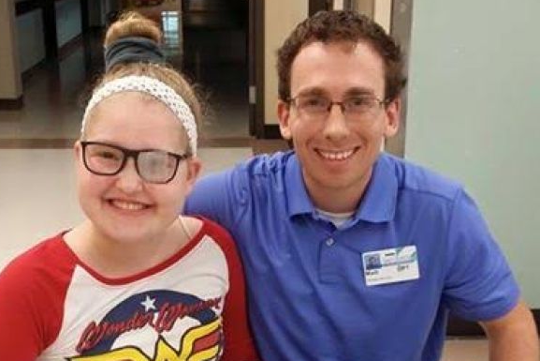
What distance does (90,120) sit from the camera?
115cm

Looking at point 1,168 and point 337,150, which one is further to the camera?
point 1,168

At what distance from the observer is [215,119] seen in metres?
6.72

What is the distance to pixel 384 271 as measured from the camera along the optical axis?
1311mm

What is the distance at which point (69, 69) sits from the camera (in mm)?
9345

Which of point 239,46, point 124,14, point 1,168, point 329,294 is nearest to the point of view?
point 329,294

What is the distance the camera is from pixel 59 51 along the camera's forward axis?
1029 centimetres

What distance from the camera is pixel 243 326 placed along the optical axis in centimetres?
133

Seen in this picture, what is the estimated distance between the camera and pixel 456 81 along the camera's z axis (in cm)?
267

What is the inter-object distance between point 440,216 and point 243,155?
161 inches

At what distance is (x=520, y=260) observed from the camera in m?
2.94

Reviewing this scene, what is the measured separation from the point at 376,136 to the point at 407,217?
0.17 m

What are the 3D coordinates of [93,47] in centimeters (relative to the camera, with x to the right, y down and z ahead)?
(-265, -199, 1124)

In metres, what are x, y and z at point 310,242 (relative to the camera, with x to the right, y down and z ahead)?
(0.07, 0.11, 1.33)

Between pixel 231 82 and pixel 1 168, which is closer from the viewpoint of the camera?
pixel 1 168

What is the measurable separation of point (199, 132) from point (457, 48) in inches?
63.0

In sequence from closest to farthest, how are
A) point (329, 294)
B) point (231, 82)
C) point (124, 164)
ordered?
point (124, 164)
point (329, 294)
point (231, 82)

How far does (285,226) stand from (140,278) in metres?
0.29

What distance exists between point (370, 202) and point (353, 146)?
13 centimetres

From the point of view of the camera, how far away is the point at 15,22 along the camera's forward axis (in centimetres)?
729

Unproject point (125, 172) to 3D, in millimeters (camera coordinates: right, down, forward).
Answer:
(-213, -11, 1108)

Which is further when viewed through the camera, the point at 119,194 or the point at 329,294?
the point at 329,294

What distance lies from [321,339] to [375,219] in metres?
0.23
